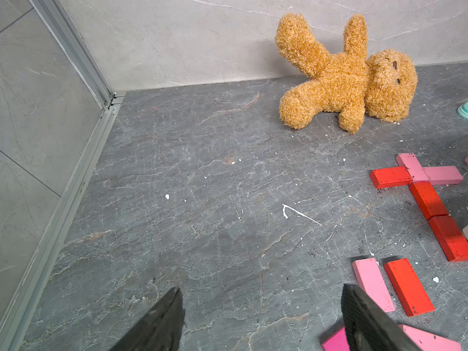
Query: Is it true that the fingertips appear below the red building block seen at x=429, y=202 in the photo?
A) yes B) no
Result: A)
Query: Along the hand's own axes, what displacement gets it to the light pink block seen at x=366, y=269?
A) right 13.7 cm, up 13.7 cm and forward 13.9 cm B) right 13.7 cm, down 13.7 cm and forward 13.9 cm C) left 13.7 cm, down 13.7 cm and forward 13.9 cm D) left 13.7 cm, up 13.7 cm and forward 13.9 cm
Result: B)
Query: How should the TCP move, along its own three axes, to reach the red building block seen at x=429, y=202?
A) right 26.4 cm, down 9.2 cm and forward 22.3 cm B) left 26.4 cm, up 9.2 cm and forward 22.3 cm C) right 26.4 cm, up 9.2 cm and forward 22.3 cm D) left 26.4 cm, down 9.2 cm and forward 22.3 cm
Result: A)
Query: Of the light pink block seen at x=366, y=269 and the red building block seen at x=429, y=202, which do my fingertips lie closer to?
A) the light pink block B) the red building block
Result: A)
